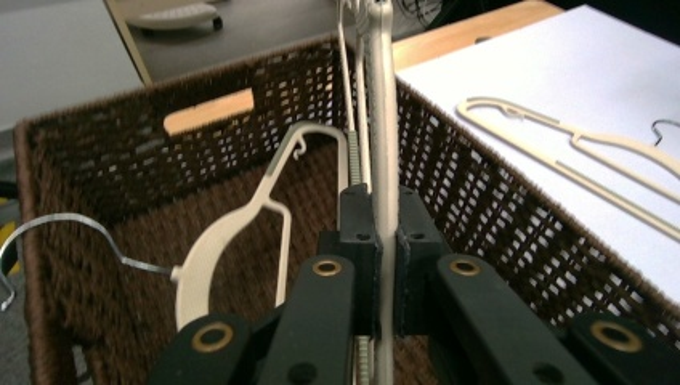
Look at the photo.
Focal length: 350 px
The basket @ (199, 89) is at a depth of 11.2 inches.
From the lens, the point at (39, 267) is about 6.8 inches away.
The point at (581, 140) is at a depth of 16.9 inches.
